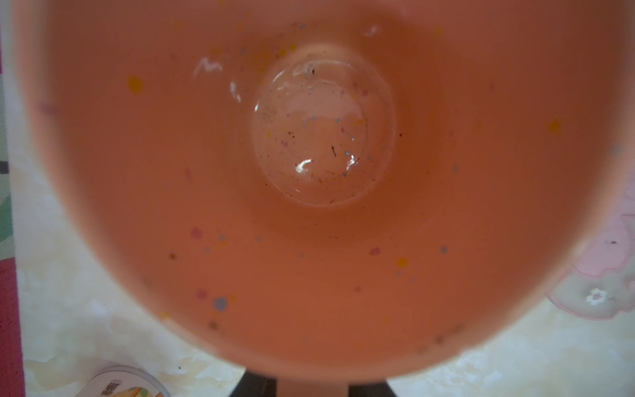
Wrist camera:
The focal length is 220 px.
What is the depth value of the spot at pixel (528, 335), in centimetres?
14.6 cm

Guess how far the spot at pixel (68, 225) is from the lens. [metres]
0.150 m

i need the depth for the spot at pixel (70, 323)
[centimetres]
16.6 cm

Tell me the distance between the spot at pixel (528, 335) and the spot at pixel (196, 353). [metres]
0.230 m

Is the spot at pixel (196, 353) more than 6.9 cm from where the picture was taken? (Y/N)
Y

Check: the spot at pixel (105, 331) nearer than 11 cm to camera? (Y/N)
N

